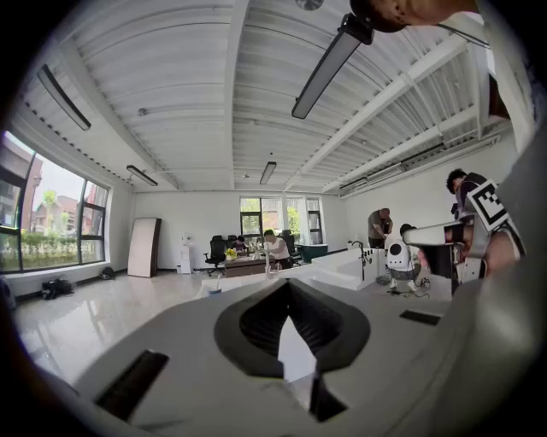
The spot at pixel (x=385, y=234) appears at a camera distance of 2.497 m.
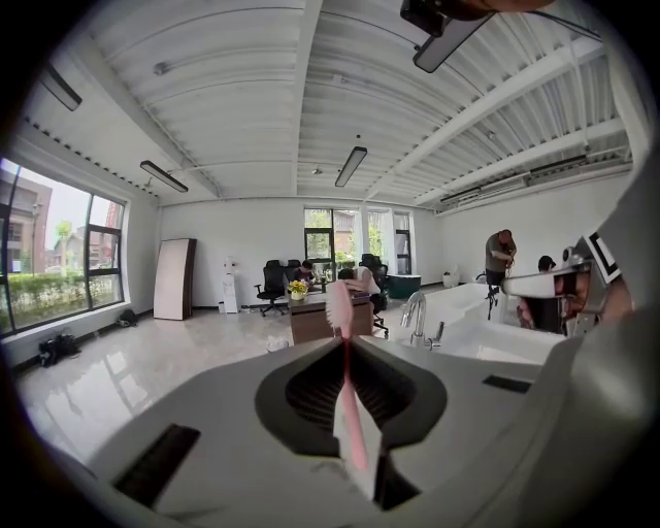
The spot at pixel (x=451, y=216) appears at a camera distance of 4.114 m.
